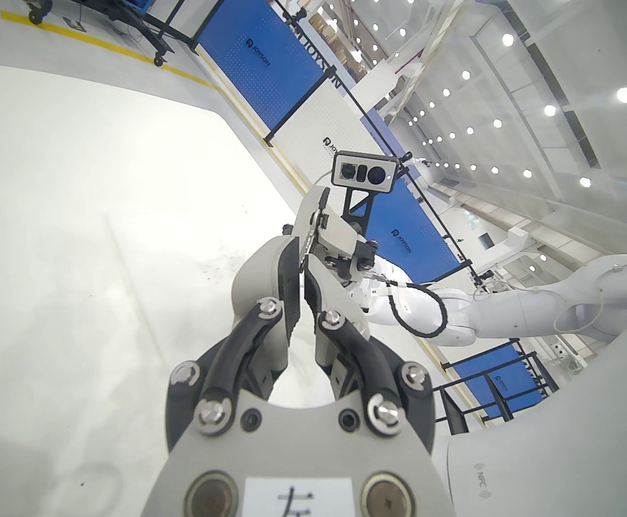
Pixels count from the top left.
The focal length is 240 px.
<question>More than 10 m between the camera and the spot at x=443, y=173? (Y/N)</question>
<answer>N</answer>
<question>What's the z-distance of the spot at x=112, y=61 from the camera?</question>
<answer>1.46 m</answer>
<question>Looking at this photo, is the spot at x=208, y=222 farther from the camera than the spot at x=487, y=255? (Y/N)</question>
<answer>N</answer>
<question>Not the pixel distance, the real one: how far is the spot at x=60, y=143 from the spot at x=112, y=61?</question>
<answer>2.01 m</answer>
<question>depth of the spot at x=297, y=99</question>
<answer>2.70 m</answer>
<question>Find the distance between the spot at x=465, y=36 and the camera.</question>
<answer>3.70 m</answer>
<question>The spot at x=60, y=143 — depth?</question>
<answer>0.25 m</answer>
